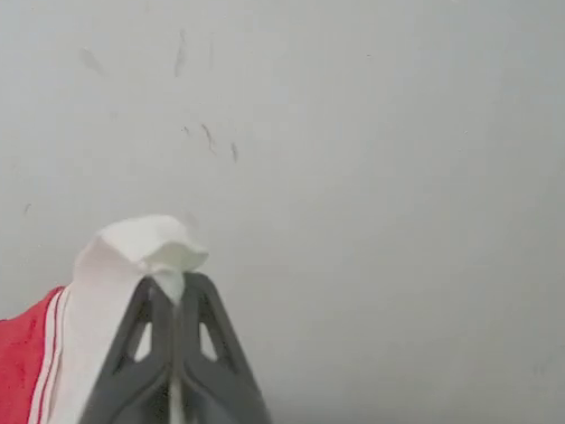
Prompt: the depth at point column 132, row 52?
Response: 35.2 cm

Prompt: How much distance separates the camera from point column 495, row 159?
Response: 37.2 cm

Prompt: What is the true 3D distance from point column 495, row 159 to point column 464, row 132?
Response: 2.7 cm

